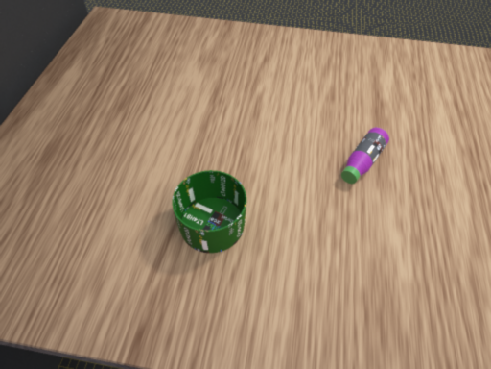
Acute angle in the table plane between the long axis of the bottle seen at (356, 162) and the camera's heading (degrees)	35°
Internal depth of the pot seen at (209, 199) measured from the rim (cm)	7.0 cm
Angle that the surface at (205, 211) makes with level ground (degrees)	0°
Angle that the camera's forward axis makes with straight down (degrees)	37°
